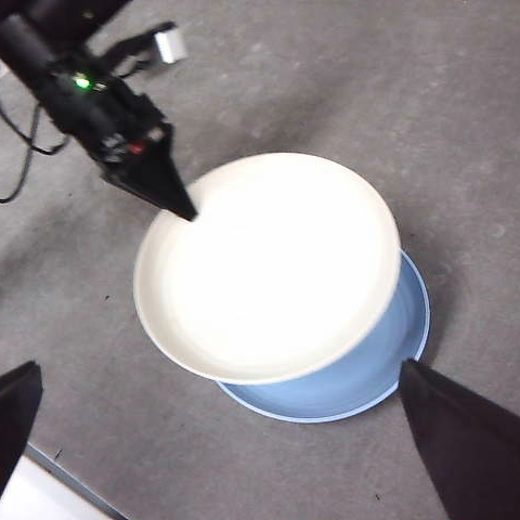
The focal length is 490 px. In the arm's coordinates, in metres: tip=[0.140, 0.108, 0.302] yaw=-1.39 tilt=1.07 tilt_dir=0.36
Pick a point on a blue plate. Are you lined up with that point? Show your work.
Blue plate: pixel (374, 374)
Spot straight below the gripper: below the picture
Error right in the picture ~ 0.043 m
Error up in the picture ~ 0.121 m
Picture right, in the arm's axes = (cos(yaw), sin(yaw)) = (cos(-1.39), sin(-1.39)) = (0.180, -0.984)
Picture up, in the arm's axes = (-sin(yaw), cos(yaw)) = (0.984, 0.180)
Move = error right * picture right + error up * picture up = 0.043 * (0.180, -0.984) + 0.121 * (0.984, 0.180) = (0.127, -0.021) m
Target = tip + move = (0.140, 0.108) + (0.127, -0.021) = (0.267, 0.087) m
Length of the move = sqrt(0.127**2 + (-0.021)**2) = 0.129 m
Lined up (within 0.02 m)? 0.129 >= 0.02, so no
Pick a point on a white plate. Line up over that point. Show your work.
White plate: pixel (271, 265)
Spot straight below the gripper: below the picture
Error right in the picture ~ -0.018 m
Error up in the picture ~ 0.178 m
Picture right, in the arm's axes = (cos(yaw), sin(yaw)) = (cos(-1.39), sin(-1.39)) = (0.180, -0.984)
Picture up, in the arm's axes = (-sin(yaw), cos(yaw)) = (0.984, 0.180)
Move = error right * picture right + error up * picture up = -0.018 * (0.180, -0.984) + 0.178 * (0.984, 0.180) = (0.172, 0.050) m
Target = tip + move = (0.140, 0.108) + (0.172, 0.050) = (0.312, 0.158) m
Length of the move = sqrt(0.172**2 + 0.050**2) = 0.179 m
Already lined up (within 0.02 m)? 0.179 >= 0.02, so no
